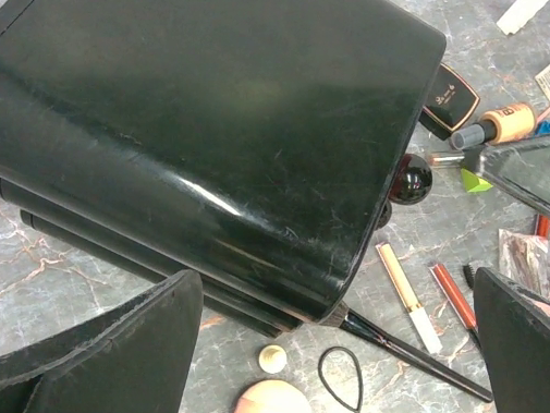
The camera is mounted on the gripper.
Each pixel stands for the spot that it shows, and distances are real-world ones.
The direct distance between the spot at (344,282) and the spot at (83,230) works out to 0.126 m.
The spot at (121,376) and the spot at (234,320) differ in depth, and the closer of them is the spot at (121,376).
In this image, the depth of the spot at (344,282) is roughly 0.211 m.
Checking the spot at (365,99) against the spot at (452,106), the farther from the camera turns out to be the spot at (452,106).
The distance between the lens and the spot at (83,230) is 0.236 m.
